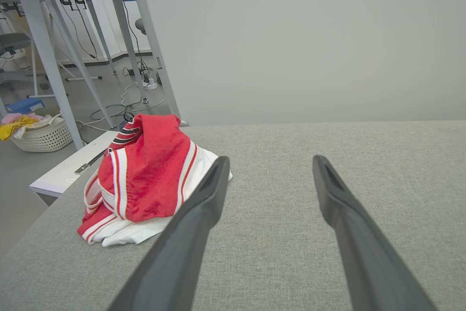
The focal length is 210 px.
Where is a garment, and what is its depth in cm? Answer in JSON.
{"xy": [146, 177], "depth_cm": 24.2}
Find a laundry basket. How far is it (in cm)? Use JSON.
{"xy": [40, 133], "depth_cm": 96.4}
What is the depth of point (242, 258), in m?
0.22
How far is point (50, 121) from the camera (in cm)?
98.6
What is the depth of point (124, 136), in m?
0.28
